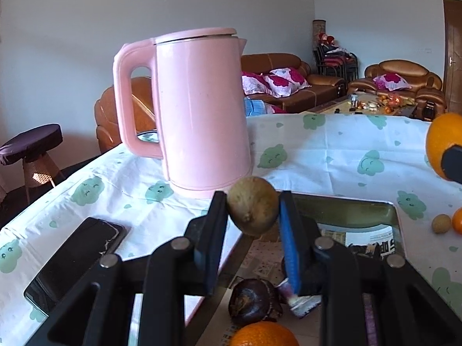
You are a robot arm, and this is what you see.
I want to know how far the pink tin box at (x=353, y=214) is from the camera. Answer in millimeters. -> 237 mm
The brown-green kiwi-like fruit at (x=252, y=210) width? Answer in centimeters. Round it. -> 3 cm
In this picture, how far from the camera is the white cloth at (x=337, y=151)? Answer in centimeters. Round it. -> 41 cm
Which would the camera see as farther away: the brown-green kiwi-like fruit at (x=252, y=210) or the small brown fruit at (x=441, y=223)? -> The small brown fruit
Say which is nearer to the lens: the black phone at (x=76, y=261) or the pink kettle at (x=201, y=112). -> The black phone
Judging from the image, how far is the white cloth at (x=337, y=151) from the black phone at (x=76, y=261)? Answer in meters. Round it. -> 0.43 m
